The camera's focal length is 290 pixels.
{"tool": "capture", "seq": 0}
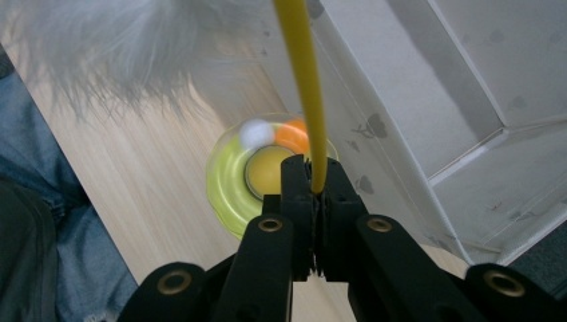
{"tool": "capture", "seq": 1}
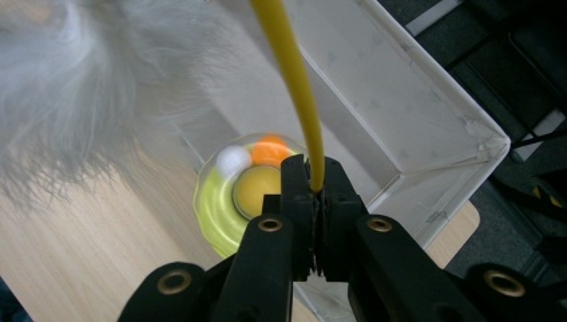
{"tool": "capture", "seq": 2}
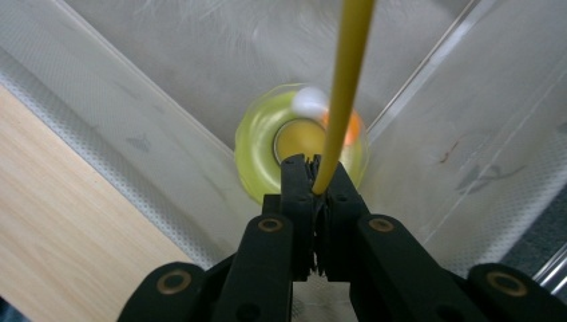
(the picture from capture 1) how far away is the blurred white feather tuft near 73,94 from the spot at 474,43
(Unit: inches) That's roughly 64.2 in.
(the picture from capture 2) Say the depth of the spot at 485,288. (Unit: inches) Looks like 2.2 in.
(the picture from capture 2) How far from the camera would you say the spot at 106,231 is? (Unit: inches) Roughly 11.2 in from the viewpoint.
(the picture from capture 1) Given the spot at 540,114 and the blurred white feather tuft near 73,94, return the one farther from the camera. The spot at 540,114 is the farther one.
